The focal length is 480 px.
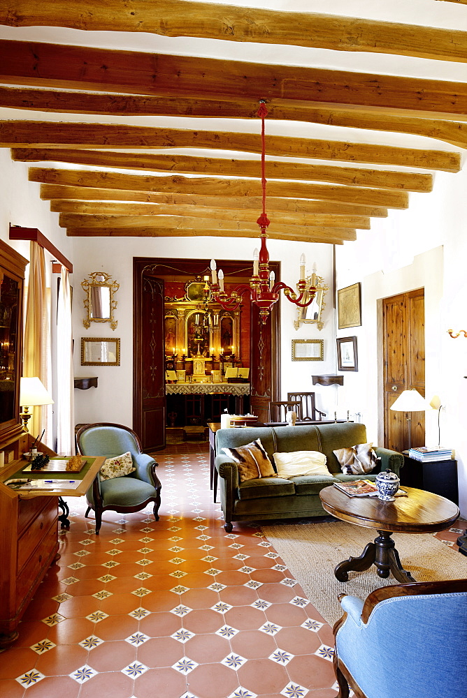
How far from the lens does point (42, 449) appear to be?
4.15 m

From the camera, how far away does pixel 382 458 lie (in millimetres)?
5031

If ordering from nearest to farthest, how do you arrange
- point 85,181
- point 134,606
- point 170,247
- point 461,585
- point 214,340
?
point 461,585
point 134,606
point 85,181
point 170,247
point 214,340

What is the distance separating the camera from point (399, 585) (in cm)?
157

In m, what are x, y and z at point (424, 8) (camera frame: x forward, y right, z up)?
(2.85, 1.13, 2.03)

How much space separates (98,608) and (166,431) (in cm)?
796

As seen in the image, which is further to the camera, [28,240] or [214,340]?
[214,340]

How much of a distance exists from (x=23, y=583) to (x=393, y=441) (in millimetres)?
5110

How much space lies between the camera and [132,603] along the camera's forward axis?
3320 mm

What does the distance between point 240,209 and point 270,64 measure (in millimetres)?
3014

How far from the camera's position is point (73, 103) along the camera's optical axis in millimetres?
3738

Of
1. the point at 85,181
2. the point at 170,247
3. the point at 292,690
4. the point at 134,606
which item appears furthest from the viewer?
the point at 170,247

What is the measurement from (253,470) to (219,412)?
671 cm

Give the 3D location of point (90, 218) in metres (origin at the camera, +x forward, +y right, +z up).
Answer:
(7.47, -2.22, 2.04)

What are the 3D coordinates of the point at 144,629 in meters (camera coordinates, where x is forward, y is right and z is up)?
(2.98, -0.55, -1.75)

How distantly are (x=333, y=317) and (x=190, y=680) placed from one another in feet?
23.4

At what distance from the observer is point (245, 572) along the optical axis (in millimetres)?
3807

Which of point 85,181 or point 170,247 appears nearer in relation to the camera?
point 85,181

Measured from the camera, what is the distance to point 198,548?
14.1ft

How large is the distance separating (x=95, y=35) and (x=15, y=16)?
0.53m

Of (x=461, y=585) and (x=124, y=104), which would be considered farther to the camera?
(x=124, y=104)

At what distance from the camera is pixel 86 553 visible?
4.18 meters

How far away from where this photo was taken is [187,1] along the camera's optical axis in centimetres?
282
